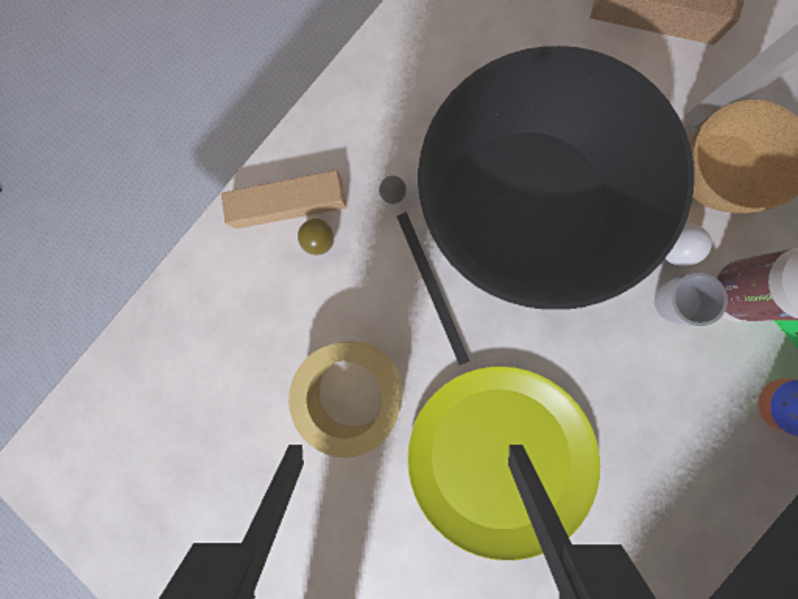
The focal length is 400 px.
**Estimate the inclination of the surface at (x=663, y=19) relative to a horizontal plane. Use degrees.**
90 deg.

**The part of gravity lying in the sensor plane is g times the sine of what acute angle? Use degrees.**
5 deg.

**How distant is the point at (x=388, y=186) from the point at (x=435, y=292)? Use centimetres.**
12.4 cm.

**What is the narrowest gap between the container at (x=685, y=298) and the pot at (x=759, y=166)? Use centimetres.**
6.6 cm.

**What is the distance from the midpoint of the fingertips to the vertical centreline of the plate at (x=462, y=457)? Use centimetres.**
12.4 cm.

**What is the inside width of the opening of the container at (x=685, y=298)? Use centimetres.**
4.5 cm.

